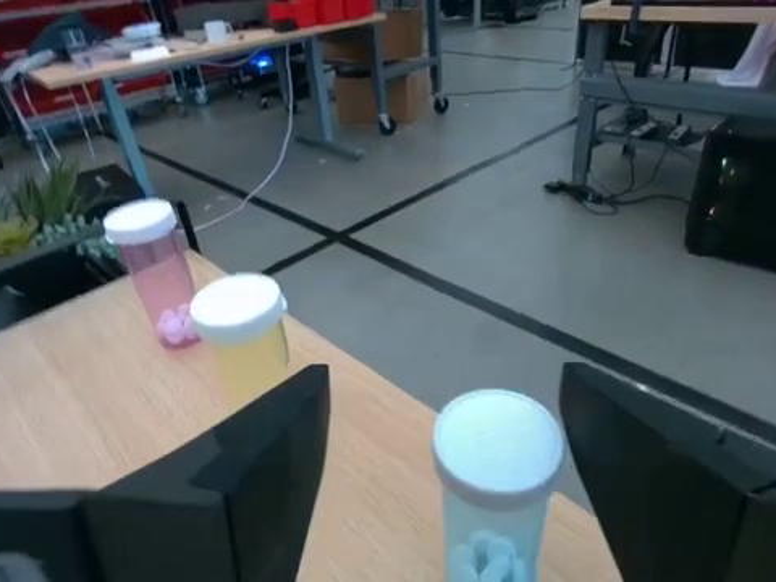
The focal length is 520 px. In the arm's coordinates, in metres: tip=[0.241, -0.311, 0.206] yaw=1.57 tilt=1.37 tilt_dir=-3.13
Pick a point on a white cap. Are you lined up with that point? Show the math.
White cap: at (497, 430)
Going straight down, the gripper lands at: (444, 407)
Gap right in the image: about 0.010 m
Gap up in the image: about -0.009 m
Image right, in the arm's axes = (cos(yaw), sin(yaw)) = (cos(1.57), sin(1.57)) = (0.001, 1.000)
Image up, in the arm's axes = (-sin(yaw), cos(yaw)) = (-1.000, 0.001)
Move = gap right * image right + gap up * image up = 0.010 * (0.001, 1.000) + (-0.009) * (-1.000, 0.001) = (0.009, 0.010) m
New position = tip + move = (0.241, -0.311) + (0.009, 0.010) = (0.250, -0.301) m
Length of the move = sqrt(0.009^2 + 0.010^2) = 0.013 m
Lined up (within 0.02 m)? 0.013 < 0.02, so yes
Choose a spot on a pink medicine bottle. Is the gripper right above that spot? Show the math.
Pink medicine bottle: at (144, 236)
Going straight down, the gripper lands at: (444, 407)
Gap right in the image: about -0.108 m
Gap up in the image: about 0.101 m
Image right, in the arm's axes = (cos(yaw), sin(yaw)) = (cos(1.57), sin(1.57)) = (0.001, 1.000)
Image up, in the arm's axes = (-sin(yaw), cos(yaw)) = (-1.000, 0.001)
Move = gap right * image right + gap up * image up = -0.108 * (0.001, 1.000) + 0.101 * (-1.000, 0.001) = (-0.101, -0.108) m
New position = tip + move = (0.241, -0.311) + (-0.101, -0.108) = (0.140, -0.419) m
Length of the move = sqrt((-0.101)^2 + (-0.108)^2) = 0.148 m
Lined up (within 0.02 m)? 0.148 >= 0.02, so no
